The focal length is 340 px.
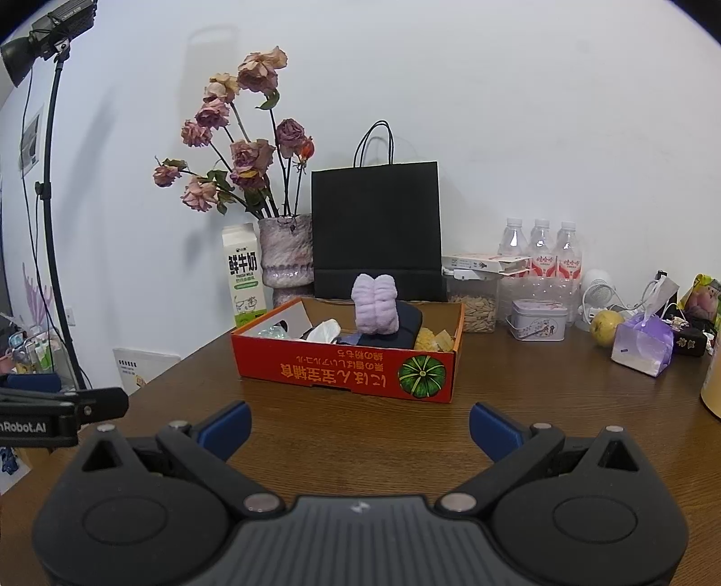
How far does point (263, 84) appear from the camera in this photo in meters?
0.405

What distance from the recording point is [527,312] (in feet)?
1.845

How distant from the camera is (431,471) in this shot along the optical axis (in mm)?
293

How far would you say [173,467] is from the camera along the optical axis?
7.1 cm

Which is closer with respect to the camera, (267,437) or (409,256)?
(267,437)

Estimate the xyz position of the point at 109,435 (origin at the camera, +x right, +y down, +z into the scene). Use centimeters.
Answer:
(-6.7, 2.9, 6.7)

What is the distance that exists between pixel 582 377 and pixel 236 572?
20.77 inches

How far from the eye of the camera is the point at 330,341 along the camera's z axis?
18.47 inches

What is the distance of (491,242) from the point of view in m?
0.669

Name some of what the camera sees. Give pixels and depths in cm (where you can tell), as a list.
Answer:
- small lidded tin (539, 320): 56.0 cm
- black light stand (50, 226)
- yellow-green apple (606, 327): 48.6 cm
- dark cloth (406, 322)
- small purple gift box (642, 345): 40.2 cm
- red cardboard box (347, 372): 43.2 cm

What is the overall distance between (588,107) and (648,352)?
0.548 m

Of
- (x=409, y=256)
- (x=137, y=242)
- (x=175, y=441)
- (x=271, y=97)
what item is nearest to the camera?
(x=175, y=441)

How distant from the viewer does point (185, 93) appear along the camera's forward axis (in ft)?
2.319

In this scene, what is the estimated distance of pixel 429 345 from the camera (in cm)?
49.1

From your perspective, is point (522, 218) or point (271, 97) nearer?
point (271, 97)

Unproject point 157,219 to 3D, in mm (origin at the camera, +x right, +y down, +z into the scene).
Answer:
(-627, -325, 856)

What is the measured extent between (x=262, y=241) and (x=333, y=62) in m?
0.468

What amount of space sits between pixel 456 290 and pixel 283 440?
1.410 feet
